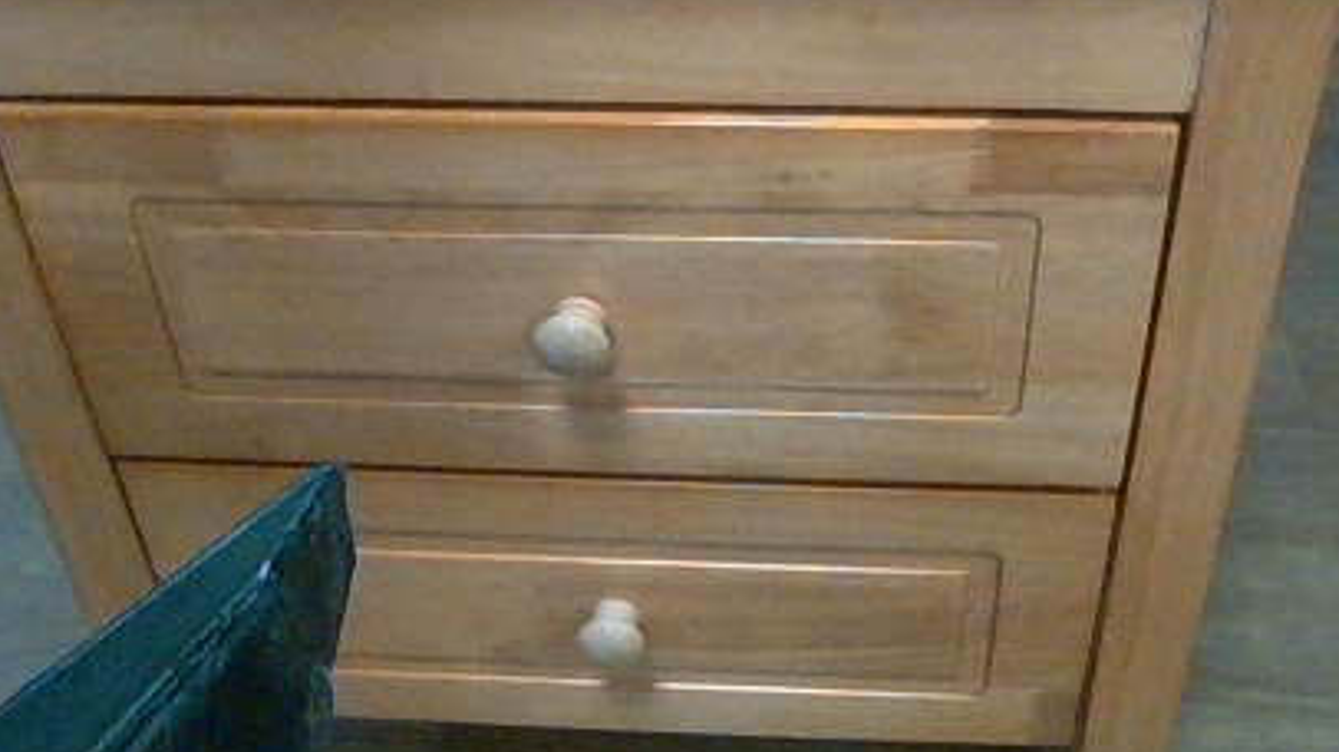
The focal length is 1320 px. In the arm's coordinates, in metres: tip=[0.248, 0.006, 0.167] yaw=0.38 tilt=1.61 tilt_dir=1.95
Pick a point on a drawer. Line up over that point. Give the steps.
Drawer: pixel (865, 298)
Spot straight below the gripper: below the picture
Offset right in the picture ≈ 0.020 m
Offset up in the picture ≈ 0.284 m
Picture right, in the arm's axes = (cos(yaw), sin(yaw)) = (cos(0.38), sin(0.38)) = (0.929, 0.371)
Picture up, in the arm's axes = (-sin(yaw), cos(yaw)) = (-0.371, 0.929)
Move = offset right × picture right + offset up × picture up = 0.020 × (0.929, 0.371) + 0.284 × (-0.371, 0.929) = (-0.087, 0.271) m
New position = tip + move = (0.248, 0.006) + (-0.087, 0.271) = (0.161, 0.277) m
Length of the move = √((-0.087)² + 0.271²) = 0.285 m
Lined up before the move (within 0.02 m)? 0.285 ≥ 0.02, so no
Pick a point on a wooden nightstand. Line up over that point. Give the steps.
Wooden nightstand: pixel (681, 110)
Spot straight below the gripper: below the picture
Offset right in the picture ≈ -0.036 m
Offset up in the picture ≈ 0.288 m
Picture right, in the arm's axes = (cos(yaw), sin(yaw)) = (cos(0.38), sin(0.38)) = (0.929, 0.371)
Picture up, in the arm's axes = (-sin(yaw), cos(yaw)) = (-0.371, 0.929)
Move = offset right × picture right + offset up × picture up = -0.036 × (0.929, 0.371) + 0.288 × (-0.371, 0.929) = (-0.140, 0.254) m
New position = tip + move = (0.248, 0.006) + (-0.140, 0.254) = (0.108, 0.260) m
Length of the move = √((-0.140)² + 0.254²) = 0.290 m
Lined up before the move (within 0.02 m)? 0.290 ≥ 0.02, so no
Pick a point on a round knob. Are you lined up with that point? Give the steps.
Round knob: pixel (572, 341)
Spot straight below the gripper: below the picture
Offset right in the picture ≈ -0.073 m
Offset up in the picture ≈ 0.269 m
Picture right, in the arm's axes = (cos(yaw), sin(yaw)) = (cos(0.38), sin(0.38)) = (0.929, 0.371)
Picture up, in the arm's axes = (-sin(yaw), cos(yaw)) = (-0.371, 0.929)
Move = offset right × picture right + offset up × picture up = -0.073 × (0.929, 0.371) + 0.269 × (-0.371, 0.929) = (-0.168, 0.223) m
New position = tip + move = (0.248, 0.006) + (-0.168, 0.223) = (0.080, 0.229) m
Length of the move = √((-0.168)² + 0.223²) = 0.279 m
Lined up (within 0.02 m)? 0.279 ≥ 0.02, so no
